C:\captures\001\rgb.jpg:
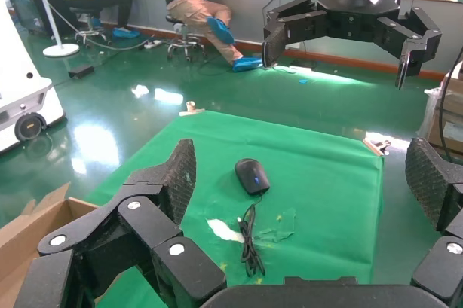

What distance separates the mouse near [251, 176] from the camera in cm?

69 cm

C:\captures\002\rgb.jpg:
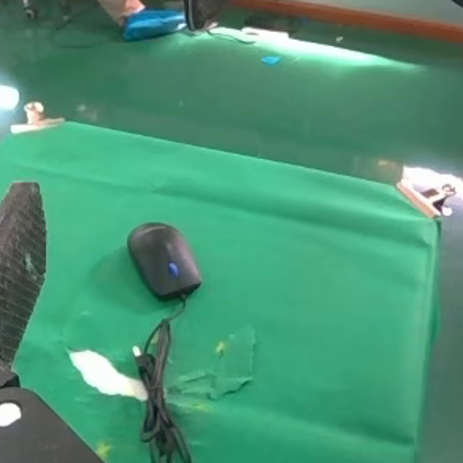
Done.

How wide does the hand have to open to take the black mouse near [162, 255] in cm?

6 cm

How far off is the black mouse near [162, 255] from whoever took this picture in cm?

69 cm

